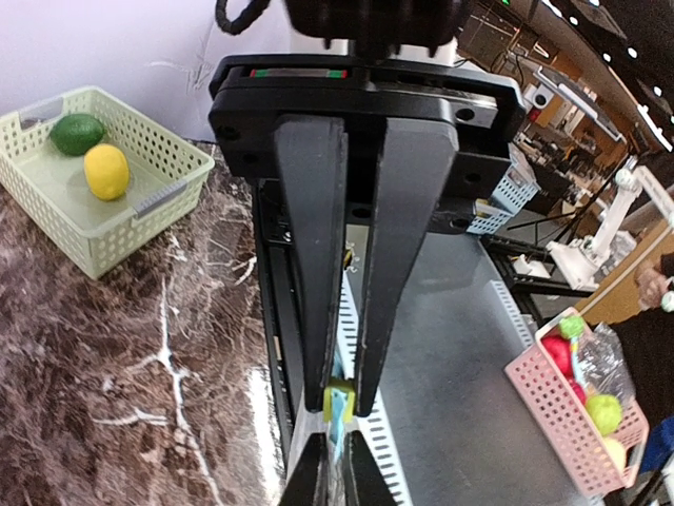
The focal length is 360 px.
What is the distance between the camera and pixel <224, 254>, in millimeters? Around 454 mm.
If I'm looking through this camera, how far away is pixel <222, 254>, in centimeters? About 45 cm from the camera.
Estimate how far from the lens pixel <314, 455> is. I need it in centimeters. Depth: 8 cm.
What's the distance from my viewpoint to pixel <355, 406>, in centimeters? Roughly 9 cm.
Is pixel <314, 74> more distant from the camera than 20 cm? No
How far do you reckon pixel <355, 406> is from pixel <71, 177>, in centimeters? approx 52 cm
